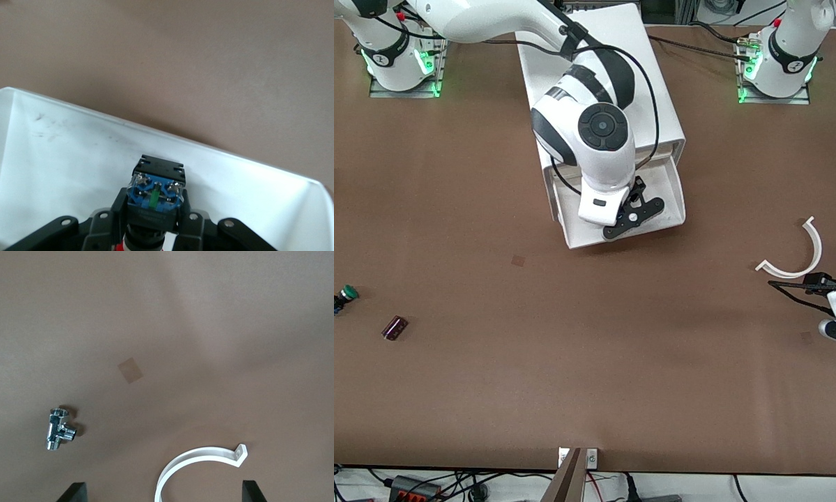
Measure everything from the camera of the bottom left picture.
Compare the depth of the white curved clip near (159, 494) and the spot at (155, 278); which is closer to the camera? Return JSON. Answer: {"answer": "spot at (155, 278)"}
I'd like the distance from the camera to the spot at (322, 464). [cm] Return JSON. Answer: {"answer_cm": 37.4}
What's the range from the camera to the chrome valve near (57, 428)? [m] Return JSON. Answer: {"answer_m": 0.365}
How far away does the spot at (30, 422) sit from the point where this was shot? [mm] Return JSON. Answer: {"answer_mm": 379}
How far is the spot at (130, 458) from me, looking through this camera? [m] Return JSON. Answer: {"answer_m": 0.386}
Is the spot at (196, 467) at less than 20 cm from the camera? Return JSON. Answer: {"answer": false}
